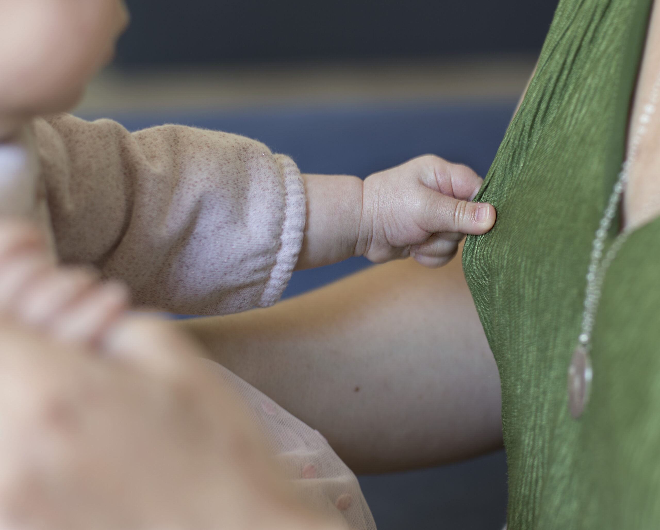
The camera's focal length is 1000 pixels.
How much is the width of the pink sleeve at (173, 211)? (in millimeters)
Approx. 83 millimeters

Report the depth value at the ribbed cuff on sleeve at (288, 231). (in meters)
Approx. 0.471 meters

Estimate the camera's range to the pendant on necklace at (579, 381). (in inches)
Approx. 14.3 inches

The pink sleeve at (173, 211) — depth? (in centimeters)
Approx. 45.0 centimeters

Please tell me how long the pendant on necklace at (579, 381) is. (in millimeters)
Approx. 27 millimeters

